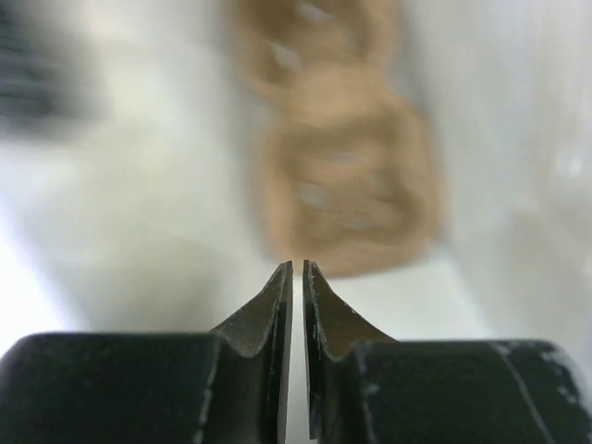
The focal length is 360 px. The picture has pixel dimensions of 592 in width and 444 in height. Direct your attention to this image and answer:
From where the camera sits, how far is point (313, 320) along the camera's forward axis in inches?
3.42

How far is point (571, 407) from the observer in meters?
0.031

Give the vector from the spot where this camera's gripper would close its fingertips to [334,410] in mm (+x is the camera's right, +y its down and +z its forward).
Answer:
(6, 4, -106)

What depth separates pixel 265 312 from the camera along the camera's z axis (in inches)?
3.63

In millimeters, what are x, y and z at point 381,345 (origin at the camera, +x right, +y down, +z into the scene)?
(7, 11, 34)

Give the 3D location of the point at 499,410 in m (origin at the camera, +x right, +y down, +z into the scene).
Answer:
(0.017, 0.016, 0.030)

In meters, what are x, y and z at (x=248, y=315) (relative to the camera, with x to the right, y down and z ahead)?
(-0.013, 0.023, 0.089)

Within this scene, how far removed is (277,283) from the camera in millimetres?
116

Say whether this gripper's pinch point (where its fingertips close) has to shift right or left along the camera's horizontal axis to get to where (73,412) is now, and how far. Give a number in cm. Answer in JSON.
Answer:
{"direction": "left", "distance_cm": 1.7}

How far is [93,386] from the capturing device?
3.1cm

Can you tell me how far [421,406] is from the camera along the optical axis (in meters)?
0.030

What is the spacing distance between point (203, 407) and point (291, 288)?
82 millimetres

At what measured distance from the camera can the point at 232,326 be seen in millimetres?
84

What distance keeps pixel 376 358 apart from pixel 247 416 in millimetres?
21

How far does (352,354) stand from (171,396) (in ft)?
0.053

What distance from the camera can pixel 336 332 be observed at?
7.9 centimetres

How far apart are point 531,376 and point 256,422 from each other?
1.41 inches

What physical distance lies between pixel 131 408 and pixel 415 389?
2.4cm

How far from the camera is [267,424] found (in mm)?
60

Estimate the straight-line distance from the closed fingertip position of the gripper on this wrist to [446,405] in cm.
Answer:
12.0
